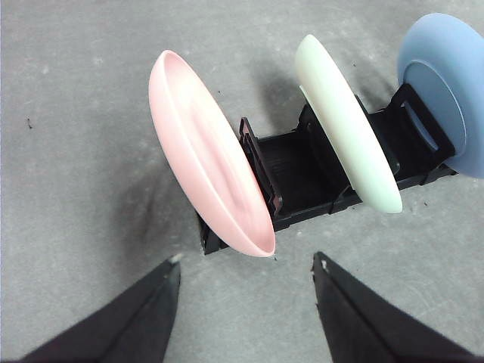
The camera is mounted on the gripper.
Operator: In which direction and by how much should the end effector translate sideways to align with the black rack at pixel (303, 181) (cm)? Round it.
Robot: 7 right
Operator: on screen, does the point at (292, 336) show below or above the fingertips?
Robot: below
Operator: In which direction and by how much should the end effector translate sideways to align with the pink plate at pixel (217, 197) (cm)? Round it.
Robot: 2 left
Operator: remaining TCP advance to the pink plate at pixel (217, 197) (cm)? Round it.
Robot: 10
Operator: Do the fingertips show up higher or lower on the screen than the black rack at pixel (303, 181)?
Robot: lower
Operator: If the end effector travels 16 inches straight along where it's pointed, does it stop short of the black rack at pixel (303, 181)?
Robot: no
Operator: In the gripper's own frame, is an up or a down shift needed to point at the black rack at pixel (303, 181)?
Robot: down
